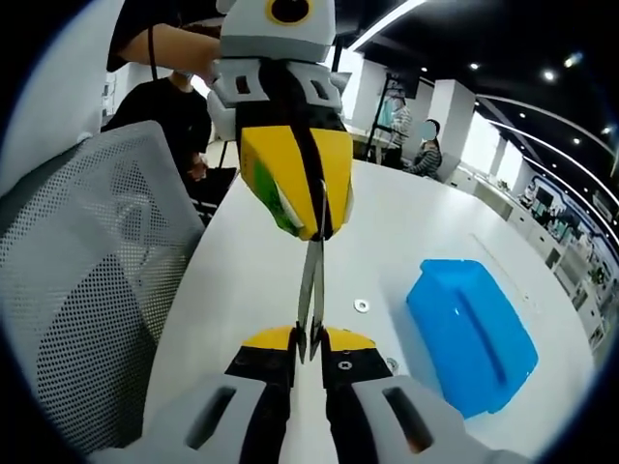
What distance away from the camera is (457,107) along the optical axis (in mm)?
2723

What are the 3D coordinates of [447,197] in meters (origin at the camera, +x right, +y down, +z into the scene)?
(0.509, -0.143, 0.629)

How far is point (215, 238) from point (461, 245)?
1.478ft

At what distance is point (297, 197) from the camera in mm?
69

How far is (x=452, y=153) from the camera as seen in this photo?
3.34 meters

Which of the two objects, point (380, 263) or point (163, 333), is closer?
point (163, 333)

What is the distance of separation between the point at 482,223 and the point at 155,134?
83.2cm

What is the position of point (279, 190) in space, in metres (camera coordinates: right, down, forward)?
(-0.011, -0.015, 0.068)

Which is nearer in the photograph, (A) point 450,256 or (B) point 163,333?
(B) point 163,333

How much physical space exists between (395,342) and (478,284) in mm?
151

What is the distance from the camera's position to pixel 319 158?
0.08m

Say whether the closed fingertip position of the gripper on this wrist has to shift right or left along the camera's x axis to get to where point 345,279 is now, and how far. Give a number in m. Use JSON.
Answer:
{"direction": "right", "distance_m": 0.035}

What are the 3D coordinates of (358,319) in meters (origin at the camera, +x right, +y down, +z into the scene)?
(0.045, 0.079, 0.178)

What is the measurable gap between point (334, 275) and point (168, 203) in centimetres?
21.1

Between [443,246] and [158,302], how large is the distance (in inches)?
17.37

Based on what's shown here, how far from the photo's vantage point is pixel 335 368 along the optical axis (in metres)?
0.07

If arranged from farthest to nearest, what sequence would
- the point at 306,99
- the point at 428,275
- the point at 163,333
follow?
the point at 428,275, the point at 163,333, the point at 306,99

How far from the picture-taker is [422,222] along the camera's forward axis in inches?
15.21

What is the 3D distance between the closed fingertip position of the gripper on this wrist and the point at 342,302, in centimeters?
7.2

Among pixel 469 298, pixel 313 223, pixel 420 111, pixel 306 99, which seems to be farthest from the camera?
pixel 420 111

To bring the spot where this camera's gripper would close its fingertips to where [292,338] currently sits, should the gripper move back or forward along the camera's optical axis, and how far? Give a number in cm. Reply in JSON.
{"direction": "back", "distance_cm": 3.1}

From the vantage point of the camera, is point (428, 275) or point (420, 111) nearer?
point (428, 275)

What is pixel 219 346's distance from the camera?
0.13 meters

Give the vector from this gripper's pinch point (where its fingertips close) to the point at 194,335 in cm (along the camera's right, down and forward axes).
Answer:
(-9.7, 1.9, 0.6)

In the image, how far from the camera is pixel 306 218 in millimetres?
69

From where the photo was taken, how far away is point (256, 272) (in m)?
0.20

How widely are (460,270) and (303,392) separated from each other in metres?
0.22
